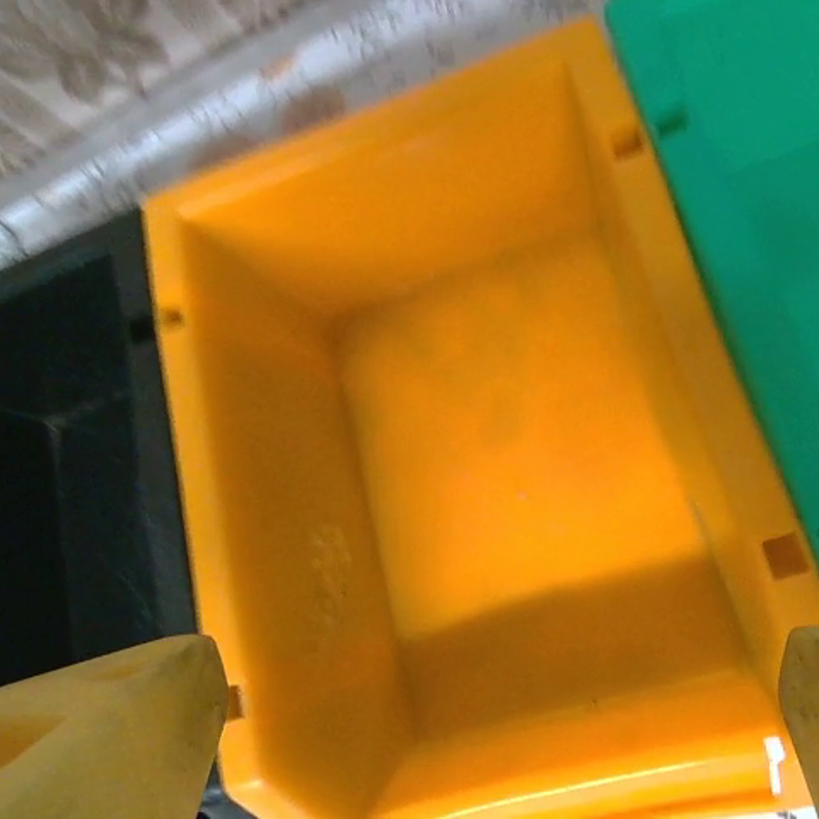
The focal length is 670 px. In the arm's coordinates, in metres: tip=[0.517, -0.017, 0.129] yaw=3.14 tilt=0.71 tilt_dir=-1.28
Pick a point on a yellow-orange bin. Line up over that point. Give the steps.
Yellow-orange bin: pixel (522, 429)
Going straight down, the gripper lands at: (588, 611)
Gap right in the image ≈ -0.018 m
Gap up in the image ≈ 0.056 m
Image right, in the arm's axes = (cos(yaw), sin(yaw)) = (cos(3.14), sin(3.14)) = (-1.000, 0.002)
Image up, in the arm's axes = (-sin(yaw), cos(yaw)) = (-0.002, -1.000)
Move = gap right × image right + gap up × image up = -0.018 × (-1.000, 0.002) + 0.056 × (-0.002, -1.000) = (0.018, -0.056) m
New position = tip + move = (0.517, -0.017) + (0.018, -0.056) = (0.535, -0.073) m
Length of the move = √(0.018² + (-0.056)²) = 0.059 m
Lined up to begin with (within 0.02 m)? 0.059 ≥ 0.02, so no
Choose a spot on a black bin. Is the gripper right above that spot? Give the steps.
Black bin: pixel (29, 444)
Going straight down, the gripper lands at: (588, 611)
Gap right in the image ≈ -0.201 m
Gap up in the image ≈ 0.060 m
Image right, in the arm's axes = (cos(yaw), sin(yaw)) = (cos(3.14), sin(3.14)) = (-1.000, 0.002)
Image up, in the arm's axes = (-sin(yaw), cos(yaw)) = (-0.002, -1.000)
Move = gap right × image right + gap up × image up = -0.201 × (-1.000, 0.002) + 0.060 × (-0.002, -1.000) = (0.201, -0.060) m
New position = tip + move = (0.517, -0.017) + (0.201, -0.060) = (0.718, -0.077) m
Length of the move = √(0.201² + (-0.060)²) = 0.210 m
Lined up (within 0.02 m)? 0.210 ≥ 0.02, so no
